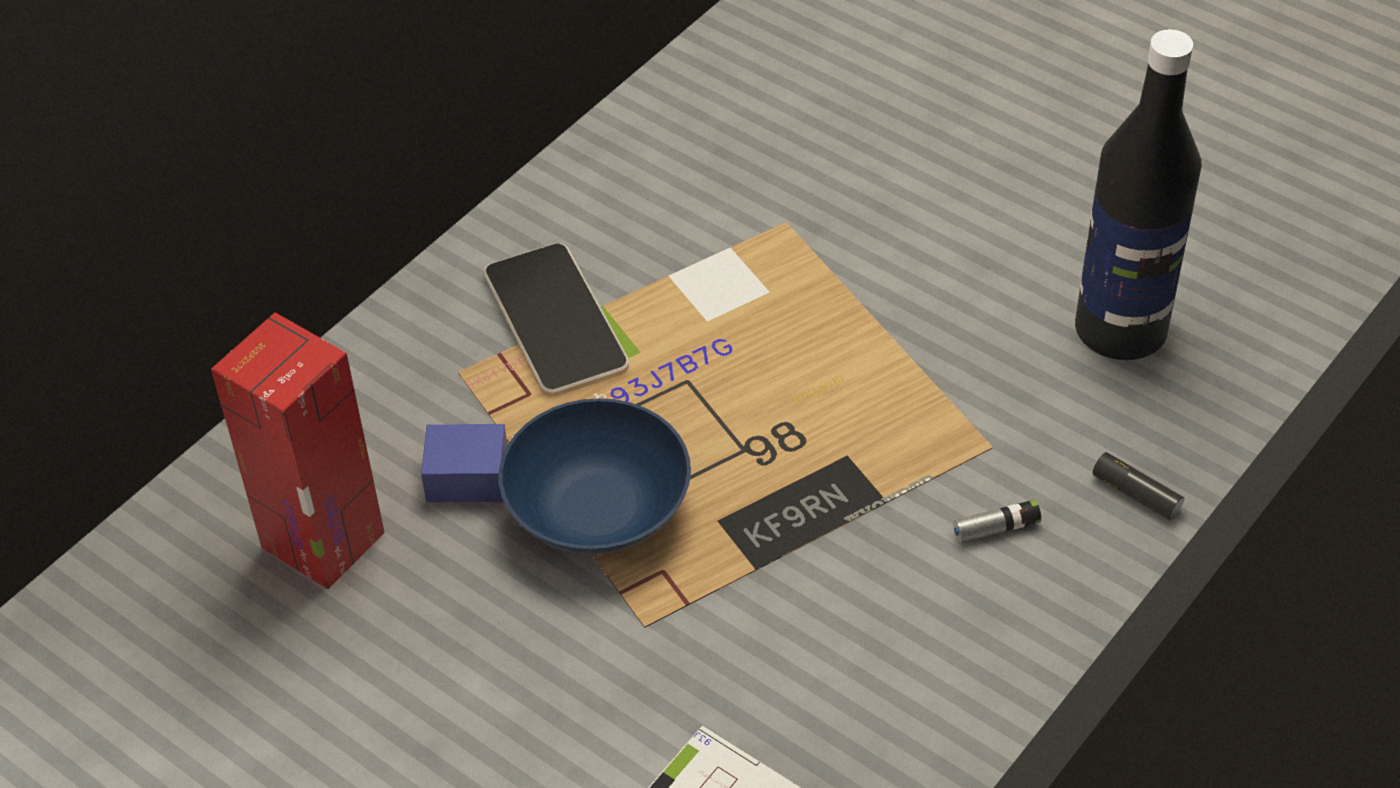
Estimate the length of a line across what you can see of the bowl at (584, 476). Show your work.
Actual span: about 14.4 cm
Edge pixels: (499, 476), (689, 476)
Apparent span = 689 - 499 = 190 px
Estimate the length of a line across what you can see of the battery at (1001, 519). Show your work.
Actual span: about 6.9 cm
Edge pixels: (954, 532), (1040, 510)
Apparent span = sqrt((1040 - 954)^2 + (532 - 510)^2) = 89 px
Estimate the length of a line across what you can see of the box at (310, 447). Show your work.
Actual span: about 9.5 cm
Edge pixels: (239, 468), (363, 433)
Apparent span = sqrt((363 - 239)^2 + (468 - 433)^2) = 129 px
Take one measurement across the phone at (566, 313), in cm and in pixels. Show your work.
Actual span: about 7.6 cm
Edge pixels: (515, 339), (595, 299)
Apparent span = sqrt((595 - 515)^2 + (339 - 299)^2) = 89 px
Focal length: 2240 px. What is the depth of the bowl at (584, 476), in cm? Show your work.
Distance = focal length * actual span / apparent span = 2240 * 14.4 / 190 = 169.8 cm
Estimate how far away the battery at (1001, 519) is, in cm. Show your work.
Distance = focal length * actual span / apparent span = 2240 * 6.9 / 89 = 173.7 cm
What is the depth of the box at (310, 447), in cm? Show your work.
Distance = focal length * actual span / apparent span = 2240 * 9.5 / 129 = 165.0 cm
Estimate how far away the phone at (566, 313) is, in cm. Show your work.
Distance = focal length * actual span / apparent span = 2240 * 7.6 / 89 = 191.3 cm
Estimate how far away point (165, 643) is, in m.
1.66
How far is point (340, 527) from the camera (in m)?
1.66
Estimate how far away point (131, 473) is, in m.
2.11
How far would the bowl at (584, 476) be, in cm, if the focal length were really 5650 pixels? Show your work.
Distance = focal length * actual span / apparent span = 5650 * 14.4 / 190 = 428.2 cm
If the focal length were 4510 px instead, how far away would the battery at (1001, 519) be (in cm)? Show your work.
Distance = focal length * actual span / apparent span = 4510 * 6.9 / 89 = 349.7 cm
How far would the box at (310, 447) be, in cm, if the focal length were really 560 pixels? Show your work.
Distance = focal length * actual span / apparent span = 560 * 9.5 / 129 = 41.2 cm
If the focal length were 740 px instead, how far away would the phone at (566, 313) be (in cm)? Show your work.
Distance = focal length * actual span / apparent span = 740 * 7.6 / 89 = 63.2 cm
